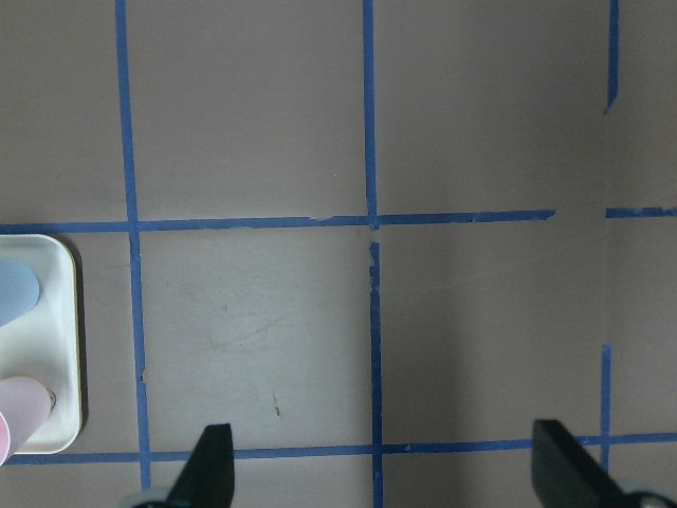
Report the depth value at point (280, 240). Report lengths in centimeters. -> ~49.2 cm.
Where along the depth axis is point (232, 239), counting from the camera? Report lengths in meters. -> ~0.491 m.
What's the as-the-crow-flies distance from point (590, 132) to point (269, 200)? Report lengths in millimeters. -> ~329 mm.
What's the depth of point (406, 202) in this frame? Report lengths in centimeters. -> ~49.2 cm.
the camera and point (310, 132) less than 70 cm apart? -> Yep.
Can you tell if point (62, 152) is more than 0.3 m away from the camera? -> Yep.
